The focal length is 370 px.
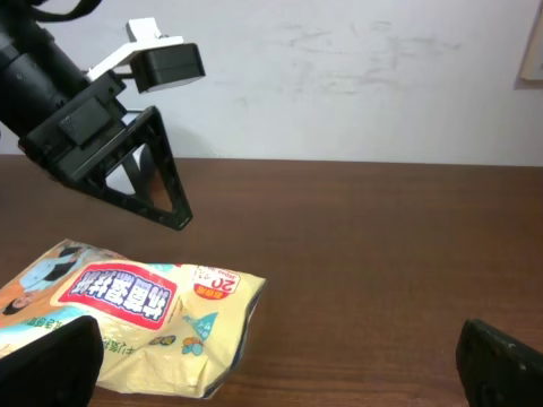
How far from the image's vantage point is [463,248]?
408 millimetres

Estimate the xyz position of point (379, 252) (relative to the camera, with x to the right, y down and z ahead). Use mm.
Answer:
(119, 54, 402)

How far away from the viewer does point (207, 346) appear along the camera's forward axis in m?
0.26

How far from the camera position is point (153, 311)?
0.929ft

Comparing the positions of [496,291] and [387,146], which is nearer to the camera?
[496,291]

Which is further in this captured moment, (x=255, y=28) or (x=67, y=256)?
(x=255, y=28)

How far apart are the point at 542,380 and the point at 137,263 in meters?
0.29

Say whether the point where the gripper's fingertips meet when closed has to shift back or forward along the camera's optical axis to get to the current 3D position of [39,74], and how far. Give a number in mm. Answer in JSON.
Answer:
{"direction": "forward", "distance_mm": 110}

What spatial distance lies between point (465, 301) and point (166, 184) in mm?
287

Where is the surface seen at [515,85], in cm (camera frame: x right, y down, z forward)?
(37.4, -18.1, 55.1)

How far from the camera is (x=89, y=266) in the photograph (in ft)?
0.99

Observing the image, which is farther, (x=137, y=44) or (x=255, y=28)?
(x=255, y=28)

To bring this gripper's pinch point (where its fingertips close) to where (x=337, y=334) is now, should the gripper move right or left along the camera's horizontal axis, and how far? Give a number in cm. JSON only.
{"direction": "right", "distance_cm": 5.4}

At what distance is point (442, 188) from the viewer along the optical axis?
21.11 inches

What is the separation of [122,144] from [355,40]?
0.44 m

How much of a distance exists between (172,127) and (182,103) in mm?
45

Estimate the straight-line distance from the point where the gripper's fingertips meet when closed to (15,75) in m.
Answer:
0.20

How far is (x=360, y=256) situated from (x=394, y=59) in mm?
321

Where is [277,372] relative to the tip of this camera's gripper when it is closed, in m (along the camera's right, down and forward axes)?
(0.003, 0.093, 0.181)

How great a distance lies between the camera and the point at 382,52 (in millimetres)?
539

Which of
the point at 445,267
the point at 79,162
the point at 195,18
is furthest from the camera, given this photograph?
the point at 195,18

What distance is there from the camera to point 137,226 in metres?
0.45

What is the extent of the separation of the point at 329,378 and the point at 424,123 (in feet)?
1.50

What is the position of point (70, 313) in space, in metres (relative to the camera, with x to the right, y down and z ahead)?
(-0.146, 0.080, 0.267)

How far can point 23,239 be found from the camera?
1.400 ft

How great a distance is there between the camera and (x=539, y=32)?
51.2 centimetres

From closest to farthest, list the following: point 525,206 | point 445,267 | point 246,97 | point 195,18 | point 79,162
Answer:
point 79,162 < point 445,267 < point 525,206 < point 195,18 < point 246,97
